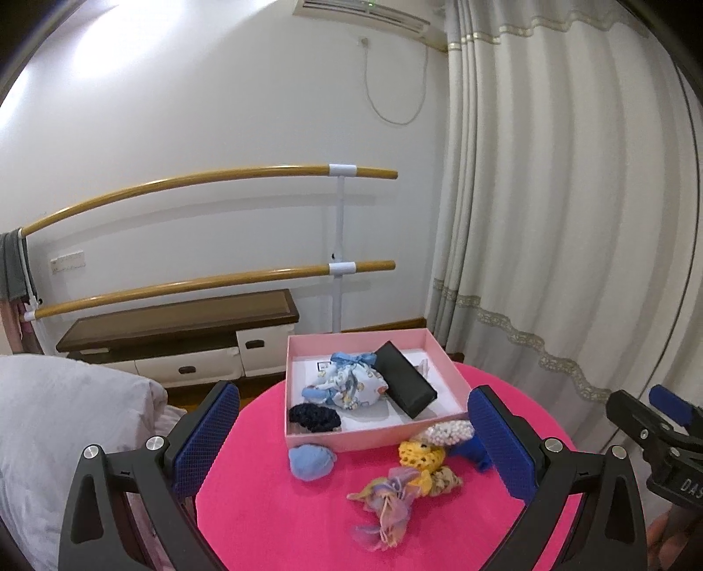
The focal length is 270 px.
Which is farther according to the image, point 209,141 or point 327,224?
point 327,224

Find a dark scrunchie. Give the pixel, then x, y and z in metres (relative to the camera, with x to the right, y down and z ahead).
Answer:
[314, 417], at (-0.054, 0.162, 0.384)

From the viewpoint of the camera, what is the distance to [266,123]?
1.147 m

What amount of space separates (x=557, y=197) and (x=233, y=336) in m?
1.638

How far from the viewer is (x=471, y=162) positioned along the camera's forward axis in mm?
1249

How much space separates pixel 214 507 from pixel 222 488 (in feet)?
0.107

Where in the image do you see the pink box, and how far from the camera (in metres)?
(454,380), 0.447 metres

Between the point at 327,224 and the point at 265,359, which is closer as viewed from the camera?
the point at 265,359

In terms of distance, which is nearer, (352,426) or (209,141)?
(352,426)

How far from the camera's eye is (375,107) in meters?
1.301

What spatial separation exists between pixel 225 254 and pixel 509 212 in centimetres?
149.1

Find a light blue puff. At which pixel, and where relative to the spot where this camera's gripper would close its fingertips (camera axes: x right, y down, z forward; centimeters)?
(310,460), offset (-5.0, 15.4, 16.8)

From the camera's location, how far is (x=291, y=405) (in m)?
0.423

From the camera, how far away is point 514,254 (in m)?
1.201

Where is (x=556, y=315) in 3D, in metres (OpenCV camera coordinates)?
(0.905, 0.036, 0.979)

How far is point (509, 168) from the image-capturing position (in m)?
1.049

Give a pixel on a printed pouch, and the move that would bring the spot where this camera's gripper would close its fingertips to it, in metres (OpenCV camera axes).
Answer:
(351,387), offset (0.000, 0.091, 0.292)

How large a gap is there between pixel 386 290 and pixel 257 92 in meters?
1.500

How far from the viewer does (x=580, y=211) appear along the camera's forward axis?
766mm

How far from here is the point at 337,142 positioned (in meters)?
1.335

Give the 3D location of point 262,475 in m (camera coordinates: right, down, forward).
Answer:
(-0.119, 0.225, 0.307)

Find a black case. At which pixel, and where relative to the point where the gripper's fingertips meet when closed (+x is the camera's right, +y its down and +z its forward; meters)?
(404, 384), offset (0.086, 0.090, 0.296)
